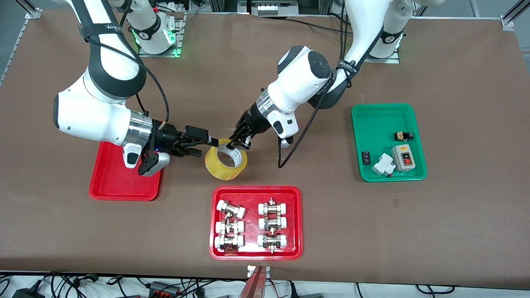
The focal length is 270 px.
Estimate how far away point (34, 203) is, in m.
1.048
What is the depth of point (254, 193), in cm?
105.3
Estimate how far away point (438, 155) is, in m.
1.108
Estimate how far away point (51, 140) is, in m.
1.136
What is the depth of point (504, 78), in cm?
123.5
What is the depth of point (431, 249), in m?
0.994
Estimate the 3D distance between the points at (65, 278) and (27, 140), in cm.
60.1
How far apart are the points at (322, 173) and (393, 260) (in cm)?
40.0
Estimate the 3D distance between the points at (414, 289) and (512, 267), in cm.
37.2
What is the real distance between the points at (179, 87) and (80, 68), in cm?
48.1
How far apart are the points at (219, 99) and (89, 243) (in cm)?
75.0
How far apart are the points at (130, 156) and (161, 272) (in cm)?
55.1
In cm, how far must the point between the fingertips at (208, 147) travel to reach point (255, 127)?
16.8
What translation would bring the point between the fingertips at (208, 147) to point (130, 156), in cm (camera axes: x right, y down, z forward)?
-14.9, 2.1, -14.3
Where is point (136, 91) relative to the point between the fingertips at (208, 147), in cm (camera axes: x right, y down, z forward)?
-9.8, -11.4, -22.1
